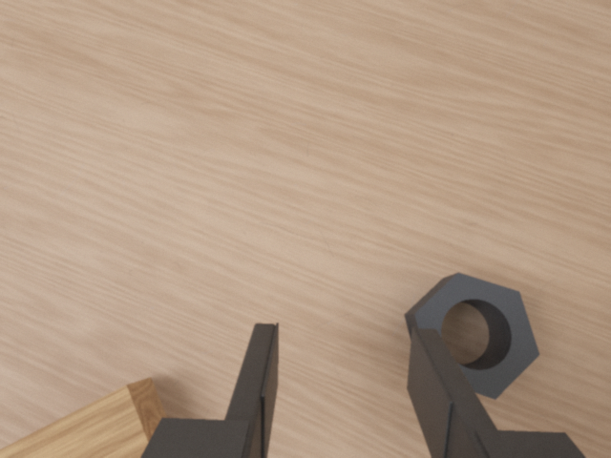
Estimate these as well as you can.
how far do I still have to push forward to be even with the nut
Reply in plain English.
About 3.3cm along the axis.
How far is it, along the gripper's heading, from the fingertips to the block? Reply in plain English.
1.4cm more.
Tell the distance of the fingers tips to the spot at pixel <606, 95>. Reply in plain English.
The fingertips are 16.9cm from the spot at pixel <606, 95>.
